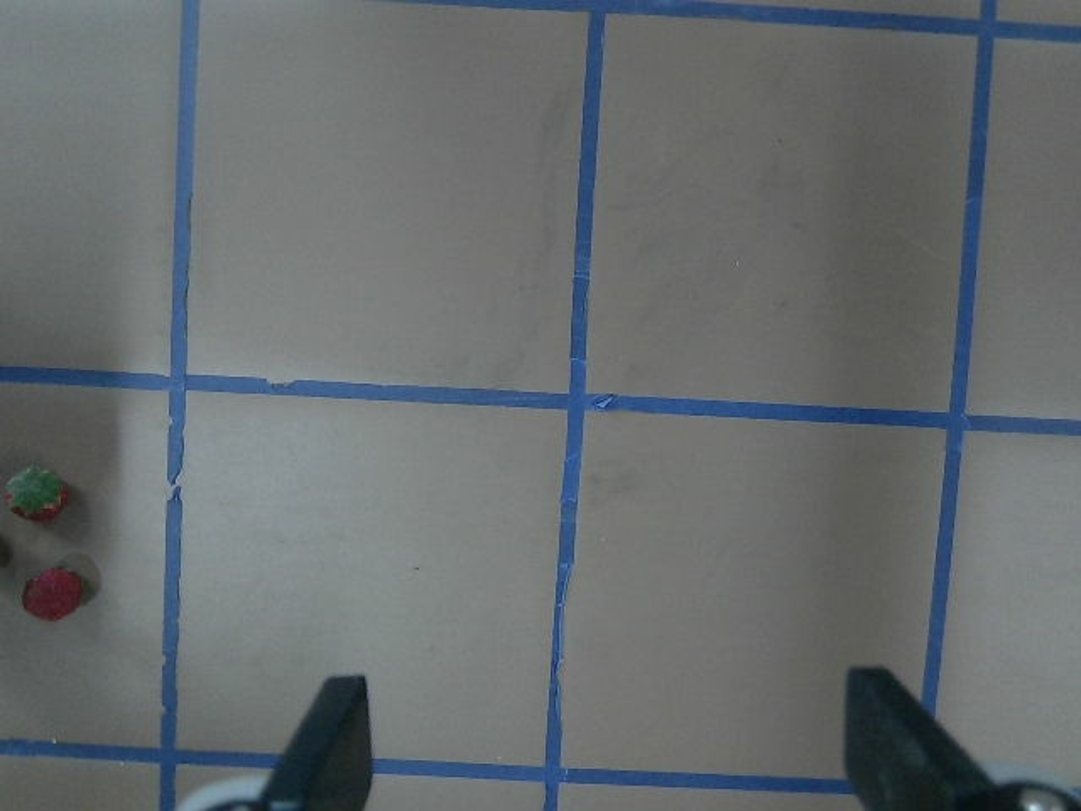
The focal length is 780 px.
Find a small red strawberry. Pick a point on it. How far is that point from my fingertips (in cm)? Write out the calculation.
Where the fingertips would meet: at (602, 690), depth ≈ 16.0 cm
Small red strawberry: at (36, 494), depth ≈ 45.5 cm
Forward = object depth − fingertip depth = 45.5 − 16.0 = 29.5 cm
Right of the fingertips ≈ -30.7 cm
Down from the fingertips ≈ -0.8 cm
Total distance = √(forward² + right² + down²) = √(29.5² + (-30.7)² + (-0.8)²) = 42.6 cm
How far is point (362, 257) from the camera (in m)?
0.478
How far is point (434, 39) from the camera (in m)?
0.470
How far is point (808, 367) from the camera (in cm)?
48.7
